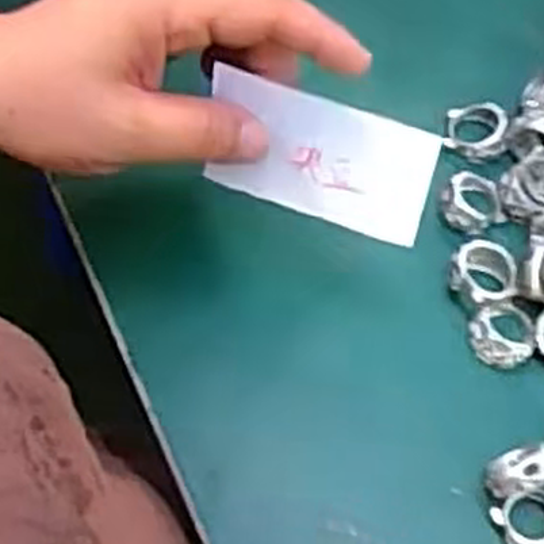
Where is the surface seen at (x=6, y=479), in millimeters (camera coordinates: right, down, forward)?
(-61, 47, 251)

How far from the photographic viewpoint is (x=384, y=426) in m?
0.387

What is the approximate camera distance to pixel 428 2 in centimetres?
49.5

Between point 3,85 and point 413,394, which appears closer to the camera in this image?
point 3,85

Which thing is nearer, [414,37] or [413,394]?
[413,394]

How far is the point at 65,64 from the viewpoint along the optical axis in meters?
0.316

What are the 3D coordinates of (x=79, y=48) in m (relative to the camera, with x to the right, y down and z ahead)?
(-0.058, -0.068, 0.317)

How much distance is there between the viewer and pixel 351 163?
35.1 cm

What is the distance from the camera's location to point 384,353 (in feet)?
1.310

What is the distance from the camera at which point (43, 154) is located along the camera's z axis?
0.330 m

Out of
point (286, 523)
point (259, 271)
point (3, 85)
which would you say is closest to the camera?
point (3, 85)

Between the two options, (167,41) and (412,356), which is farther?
(412,356)

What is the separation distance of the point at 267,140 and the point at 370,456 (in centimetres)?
11.8

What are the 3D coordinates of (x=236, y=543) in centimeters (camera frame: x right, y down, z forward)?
(-1.2, 9.0, 36.8)

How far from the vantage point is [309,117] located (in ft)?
1.132

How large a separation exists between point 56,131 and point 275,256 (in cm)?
12.3

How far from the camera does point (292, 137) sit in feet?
1.152

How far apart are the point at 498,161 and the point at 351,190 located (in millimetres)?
97

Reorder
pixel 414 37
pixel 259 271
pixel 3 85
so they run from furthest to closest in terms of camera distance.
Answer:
pixel 414 37
pixel 259 271
pixel 3 85

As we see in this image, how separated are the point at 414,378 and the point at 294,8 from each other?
0.146 m

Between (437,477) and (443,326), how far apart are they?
5.7cm

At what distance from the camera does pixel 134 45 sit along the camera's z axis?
12.69 inches

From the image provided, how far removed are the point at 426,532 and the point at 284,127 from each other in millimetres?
144
